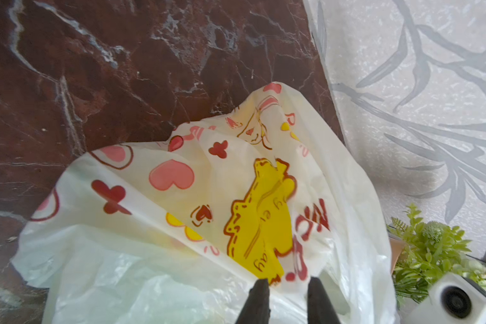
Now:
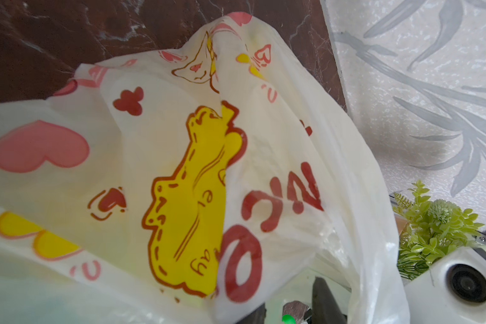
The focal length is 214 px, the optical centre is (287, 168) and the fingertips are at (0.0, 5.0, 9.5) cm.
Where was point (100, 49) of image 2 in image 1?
[174, 98]
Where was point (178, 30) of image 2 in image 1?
[223, 85]
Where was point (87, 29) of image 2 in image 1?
[168, 85]
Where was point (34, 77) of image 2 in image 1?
[134, 117]
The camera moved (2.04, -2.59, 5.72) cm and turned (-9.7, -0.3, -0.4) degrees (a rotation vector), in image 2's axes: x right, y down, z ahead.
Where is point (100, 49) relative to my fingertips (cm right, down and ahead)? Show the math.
Match in image 1: (174, 98)
Lens distortion: small
Without the rotation = (174, 98) rotated by (9.7, 0.3, 0.4) degrees = (168, 55)
Shift in x = 168 - 100 = 68 px
Pixels from centre = 168 - 287 = -119 px
Depth = (focal length * move right - pixels from centre * move ahead) / shift = (214 * 2.04 - (-119) * 5.72) / 68 = (436.56 - (-680.68)) / 68 = 1117.24 / 68 = 16.4 cm
Right of the camera ~ -14.4 cm
Down from the camera ~ -8.5 cm
From the fingertips = (right, down, depth) - fingertips = (-14.4, -8.5, 16.4) - (0.0, 5.0, 9.5) = (-14.4, -13.5, 6.9) cm
Is that point where the fingertips would close? no
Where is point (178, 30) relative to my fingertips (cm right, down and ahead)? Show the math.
Match in image 1: (223, 85)
Lens distortion: small
Without the rotation = (223, 85) rotated by (9.7, 0.3, 0.4) degrees = (219, 40)
Shift in x = 219 - 178 = 41 px
Pixels from centre = 219 - 287 = -68 px
Depth = (focal length * move right - pixels from centre * move ahead) / shift = (214 * 2.04 - (-68) * 5.72) / 41 = (436.56 - (-388.96)) / 41 = 825.52 / 41 = 20.1 cm
Right of the camera ~ -10.3 cm
Down from the camera ~ -12.1 cm
From the fingertips = (right, down, depth) - fingertips = (-10.3, -12.1, 20.1) - (0.0, 5.0, 9.5) = (-10.3, -17.1, 10.6) cm
Is that point where the fingertips would close? no
